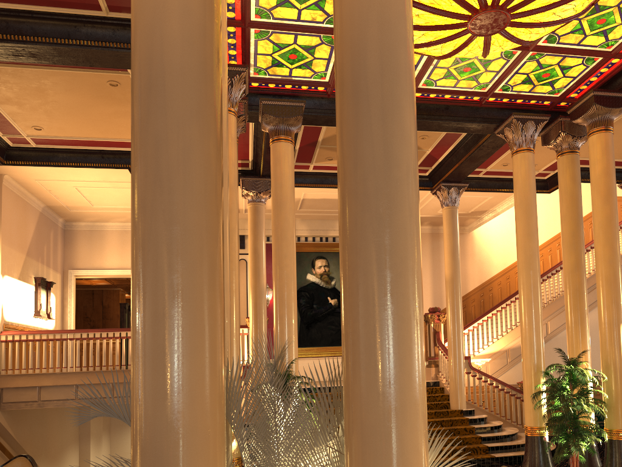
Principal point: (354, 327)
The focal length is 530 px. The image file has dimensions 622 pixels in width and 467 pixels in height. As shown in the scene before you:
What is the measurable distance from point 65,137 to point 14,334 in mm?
4341

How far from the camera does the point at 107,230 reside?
15.1m

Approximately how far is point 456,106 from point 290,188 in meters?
3.11

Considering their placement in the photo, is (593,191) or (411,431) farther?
(593,191)

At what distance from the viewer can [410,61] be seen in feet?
7.32

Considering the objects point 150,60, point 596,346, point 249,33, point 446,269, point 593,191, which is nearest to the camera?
point 150,60

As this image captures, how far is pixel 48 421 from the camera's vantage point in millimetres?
13528

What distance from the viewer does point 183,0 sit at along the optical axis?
2.01 metres

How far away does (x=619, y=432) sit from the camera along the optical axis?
25.0 ft

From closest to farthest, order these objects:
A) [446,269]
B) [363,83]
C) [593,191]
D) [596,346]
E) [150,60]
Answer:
1. [150,60]
2. [363,83]
3. [593,191]
4. [446,269]
5. [596,346]

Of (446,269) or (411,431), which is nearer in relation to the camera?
(411,431)

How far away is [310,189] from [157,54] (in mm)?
11228

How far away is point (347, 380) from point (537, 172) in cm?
1132

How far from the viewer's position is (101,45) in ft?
20.7

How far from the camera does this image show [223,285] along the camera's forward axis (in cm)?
211

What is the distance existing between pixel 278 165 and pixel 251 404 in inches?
231

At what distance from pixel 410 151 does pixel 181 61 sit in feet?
3.12

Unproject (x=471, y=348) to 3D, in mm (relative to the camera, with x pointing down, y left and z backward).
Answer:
(516, -2917, -12971)

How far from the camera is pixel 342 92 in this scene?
2.21 m

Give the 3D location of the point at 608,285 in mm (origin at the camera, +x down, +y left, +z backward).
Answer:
(-621, -3760, -7781)

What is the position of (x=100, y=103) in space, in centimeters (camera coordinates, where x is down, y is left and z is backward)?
(-347, 395, -817)

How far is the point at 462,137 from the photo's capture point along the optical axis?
9.93m

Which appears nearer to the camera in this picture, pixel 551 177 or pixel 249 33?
pixel 249 33
